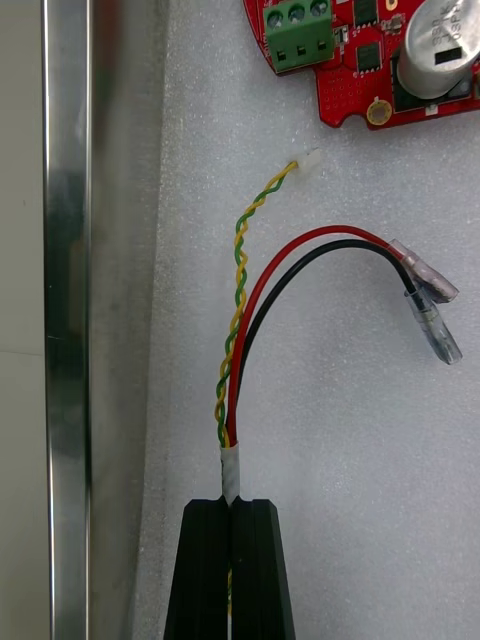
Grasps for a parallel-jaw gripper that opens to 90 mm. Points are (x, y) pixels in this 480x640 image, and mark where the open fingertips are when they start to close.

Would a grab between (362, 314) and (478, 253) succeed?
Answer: Yes

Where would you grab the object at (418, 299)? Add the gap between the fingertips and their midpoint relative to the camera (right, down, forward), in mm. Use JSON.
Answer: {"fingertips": [[367, 344], [459, 241]], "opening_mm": 38, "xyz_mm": [51, -7, 110]}

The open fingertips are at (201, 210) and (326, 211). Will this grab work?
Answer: No

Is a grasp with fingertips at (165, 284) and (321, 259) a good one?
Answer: No

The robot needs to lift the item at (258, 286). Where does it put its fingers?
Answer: [[205, 313], [293, 335]]

